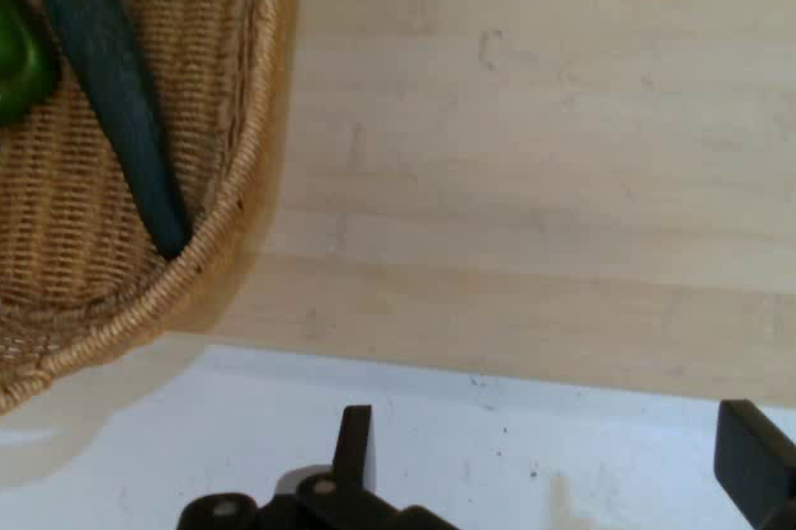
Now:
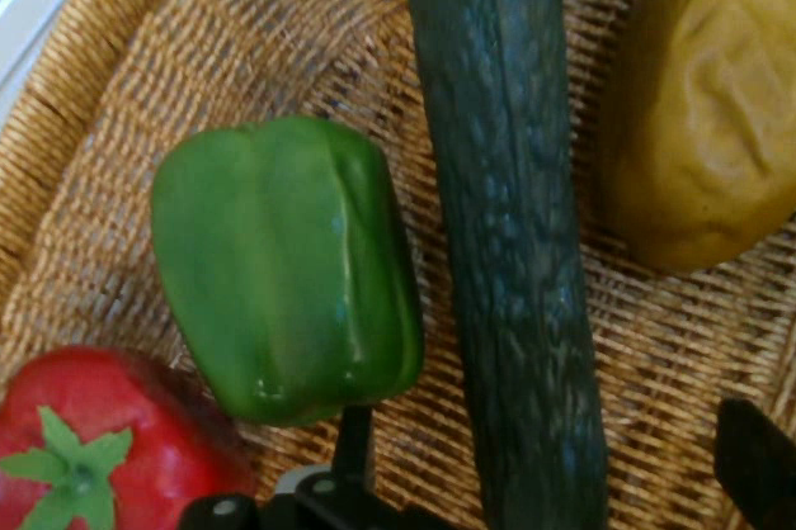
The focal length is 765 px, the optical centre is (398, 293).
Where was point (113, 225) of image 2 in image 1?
out of view
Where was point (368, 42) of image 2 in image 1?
out of view
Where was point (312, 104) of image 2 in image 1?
out of view
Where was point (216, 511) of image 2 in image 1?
on the gripper
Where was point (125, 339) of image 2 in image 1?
out of view
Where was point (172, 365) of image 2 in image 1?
out of view
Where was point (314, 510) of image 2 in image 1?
on the gripper
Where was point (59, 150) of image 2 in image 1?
out of view
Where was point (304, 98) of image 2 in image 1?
out of view
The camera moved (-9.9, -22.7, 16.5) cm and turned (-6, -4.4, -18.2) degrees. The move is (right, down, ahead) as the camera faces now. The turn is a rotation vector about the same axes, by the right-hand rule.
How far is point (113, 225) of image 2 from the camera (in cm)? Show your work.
Same point in image 1: out of view, so can't triangulate
Depth ≈ 24.6 cm
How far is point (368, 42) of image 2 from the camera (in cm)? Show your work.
Same point in image 1: out of view, so can't triangulate
Depth ≈ 27.3 cm
